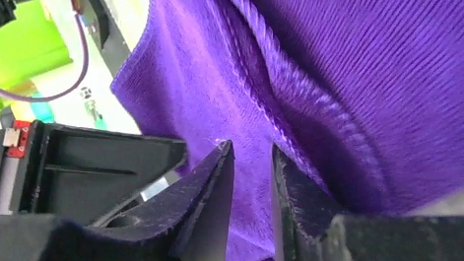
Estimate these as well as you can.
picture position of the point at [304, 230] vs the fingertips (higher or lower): Lower
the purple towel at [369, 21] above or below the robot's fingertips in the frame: Above
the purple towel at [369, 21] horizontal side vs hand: Right
